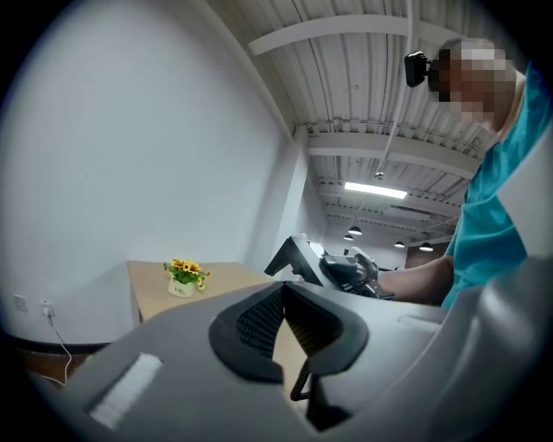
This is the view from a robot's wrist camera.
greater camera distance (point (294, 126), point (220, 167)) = point (294, 126)
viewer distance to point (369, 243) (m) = 3.93
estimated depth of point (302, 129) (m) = 1.66
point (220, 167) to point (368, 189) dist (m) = 2.15
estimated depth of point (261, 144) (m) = 1.27
